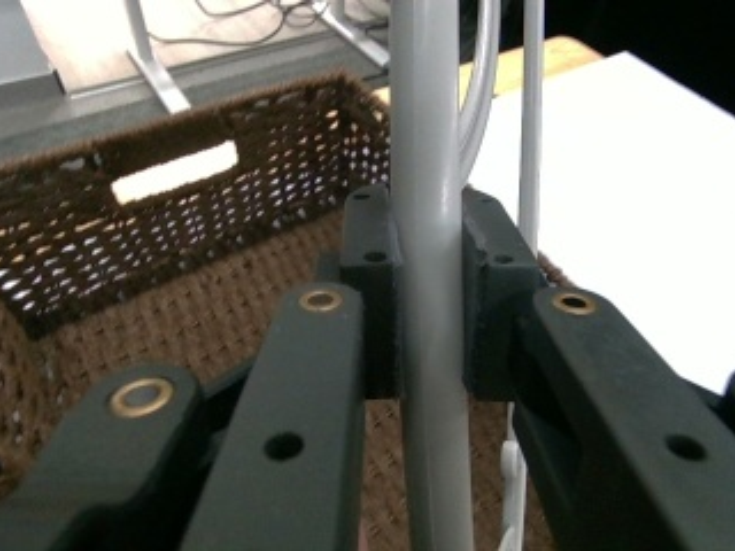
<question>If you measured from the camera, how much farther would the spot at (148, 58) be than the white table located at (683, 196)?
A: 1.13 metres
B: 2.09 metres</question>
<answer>A</answer>
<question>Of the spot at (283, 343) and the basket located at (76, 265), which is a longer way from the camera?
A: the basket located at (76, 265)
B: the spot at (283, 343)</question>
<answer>A</answer>
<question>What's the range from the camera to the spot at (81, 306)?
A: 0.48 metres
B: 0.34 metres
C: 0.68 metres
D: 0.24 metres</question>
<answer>B</answer>
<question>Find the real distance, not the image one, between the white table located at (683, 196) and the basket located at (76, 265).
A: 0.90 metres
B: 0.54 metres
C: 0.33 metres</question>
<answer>B</answer>
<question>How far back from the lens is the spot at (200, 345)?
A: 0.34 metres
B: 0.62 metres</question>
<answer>A</answer>
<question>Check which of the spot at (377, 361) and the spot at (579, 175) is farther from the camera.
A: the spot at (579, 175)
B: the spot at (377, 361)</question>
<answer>A</answer>
